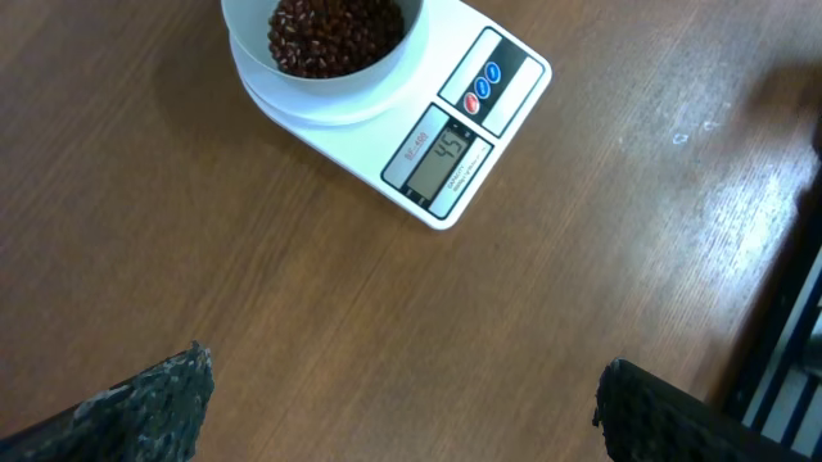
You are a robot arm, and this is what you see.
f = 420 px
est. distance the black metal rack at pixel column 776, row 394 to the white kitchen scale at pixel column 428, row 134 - 29.2cm
